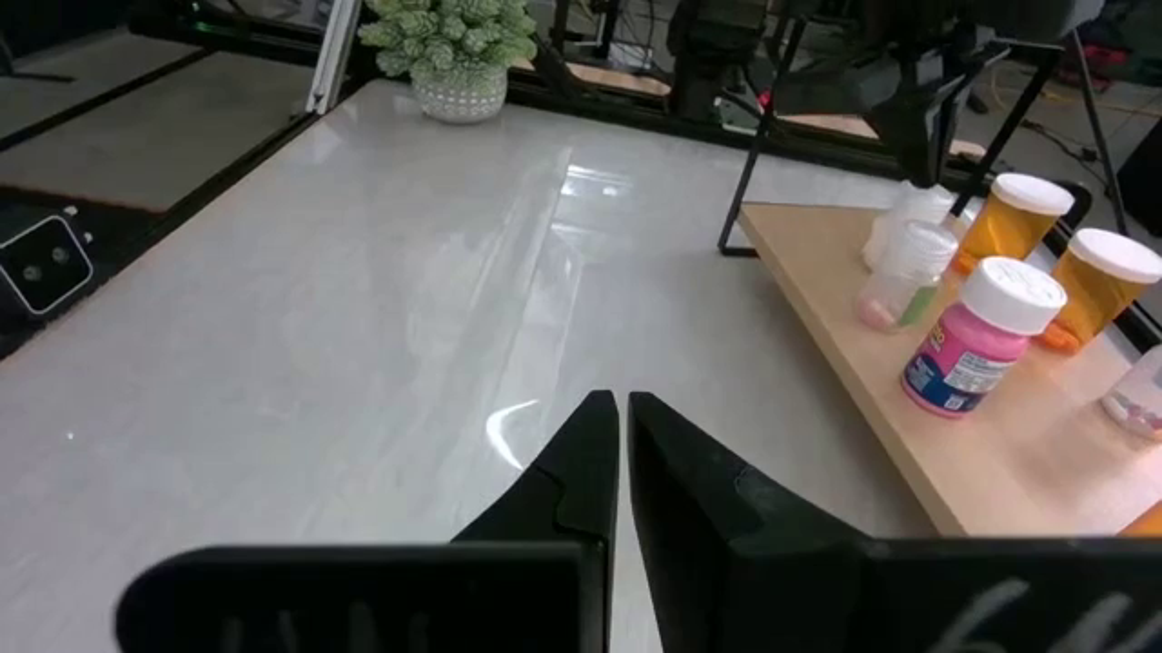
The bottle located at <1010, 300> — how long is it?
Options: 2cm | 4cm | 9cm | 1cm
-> 9cm
